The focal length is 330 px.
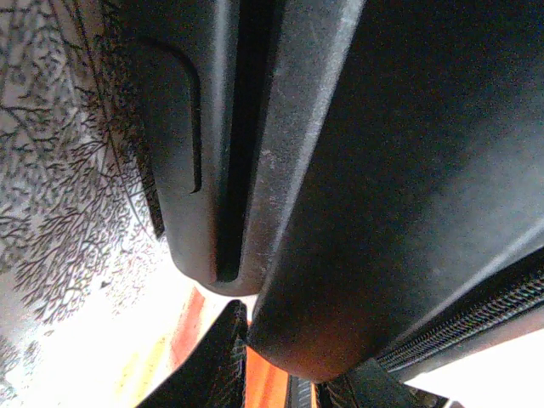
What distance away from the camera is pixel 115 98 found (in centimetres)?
6.4

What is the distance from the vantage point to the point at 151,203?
0.095 metres

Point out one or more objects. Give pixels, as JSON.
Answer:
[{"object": "black handle", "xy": [340, 212]}]

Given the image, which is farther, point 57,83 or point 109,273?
point 109,273

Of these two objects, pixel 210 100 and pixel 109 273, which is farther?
pixel 109 273

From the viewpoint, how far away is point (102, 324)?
91 millimetres

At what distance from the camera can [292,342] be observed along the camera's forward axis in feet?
0.221

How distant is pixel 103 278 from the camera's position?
82 millimetres

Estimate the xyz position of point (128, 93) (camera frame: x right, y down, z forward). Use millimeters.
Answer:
(-30, -23, 68)

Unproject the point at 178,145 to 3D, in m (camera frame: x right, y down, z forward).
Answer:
(-0.017, -0.011, 0.062)

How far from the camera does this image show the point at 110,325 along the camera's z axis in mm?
95

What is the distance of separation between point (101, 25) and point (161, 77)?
0.015 metres

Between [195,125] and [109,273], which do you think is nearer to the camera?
[195,125]

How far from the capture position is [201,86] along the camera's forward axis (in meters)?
0.052

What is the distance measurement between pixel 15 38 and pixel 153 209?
0.194 feet

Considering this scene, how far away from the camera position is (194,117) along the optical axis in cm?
5.6

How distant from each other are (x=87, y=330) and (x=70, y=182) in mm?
45

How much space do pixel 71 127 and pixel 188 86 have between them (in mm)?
22
